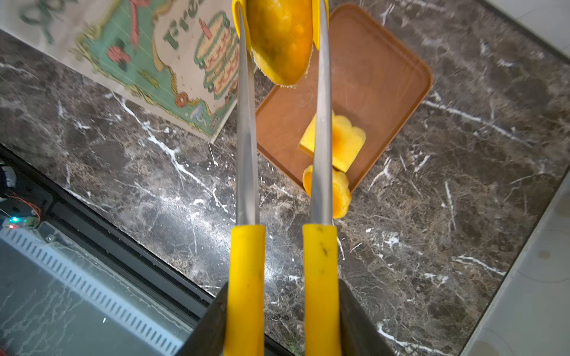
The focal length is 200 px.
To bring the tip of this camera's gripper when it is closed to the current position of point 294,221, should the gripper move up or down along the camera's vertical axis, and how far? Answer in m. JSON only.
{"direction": "down", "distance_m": 0.026}

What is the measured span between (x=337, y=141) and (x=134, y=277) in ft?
1.405

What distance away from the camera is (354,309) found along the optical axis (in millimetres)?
73

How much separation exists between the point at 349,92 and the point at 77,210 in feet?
1.798

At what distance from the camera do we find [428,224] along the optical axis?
0.371m

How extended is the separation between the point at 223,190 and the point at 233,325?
0.318 m

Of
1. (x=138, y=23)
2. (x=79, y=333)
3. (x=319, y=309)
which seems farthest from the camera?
(x=79, y=333)

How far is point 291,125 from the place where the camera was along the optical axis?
36.8cm

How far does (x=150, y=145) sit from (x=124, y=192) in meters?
0.093

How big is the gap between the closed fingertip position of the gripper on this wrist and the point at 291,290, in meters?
0.309

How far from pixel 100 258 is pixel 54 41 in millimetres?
378

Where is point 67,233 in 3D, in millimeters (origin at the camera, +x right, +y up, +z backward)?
(-399, -97, -366)

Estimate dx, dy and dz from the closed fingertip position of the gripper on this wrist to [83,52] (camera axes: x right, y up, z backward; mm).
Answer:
(-144, 134, -47)

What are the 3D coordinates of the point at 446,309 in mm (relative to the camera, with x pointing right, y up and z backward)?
(300, -228, -368)

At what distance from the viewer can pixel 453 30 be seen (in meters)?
0.378

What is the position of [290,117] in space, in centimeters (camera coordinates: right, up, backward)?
(1.2, 10.3, -36.9)

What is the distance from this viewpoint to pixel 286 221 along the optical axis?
0.370 meters

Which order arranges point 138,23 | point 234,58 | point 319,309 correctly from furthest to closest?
point 234,58, point 138,23, point 319,309

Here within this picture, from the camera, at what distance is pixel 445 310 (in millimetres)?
368

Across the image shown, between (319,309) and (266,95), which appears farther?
(266,95)

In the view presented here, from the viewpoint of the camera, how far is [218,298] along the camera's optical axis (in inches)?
3.09

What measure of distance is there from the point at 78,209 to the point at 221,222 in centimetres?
26.8

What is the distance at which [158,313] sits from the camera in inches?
14.23

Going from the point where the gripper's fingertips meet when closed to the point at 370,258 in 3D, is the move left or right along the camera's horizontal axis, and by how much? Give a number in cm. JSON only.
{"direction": "right", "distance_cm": 16.0}

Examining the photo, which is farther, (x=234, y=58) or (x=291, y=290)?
(x=291, y=290)

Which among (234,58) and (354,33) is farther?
(354,33)

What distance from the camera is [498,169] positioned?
373mm
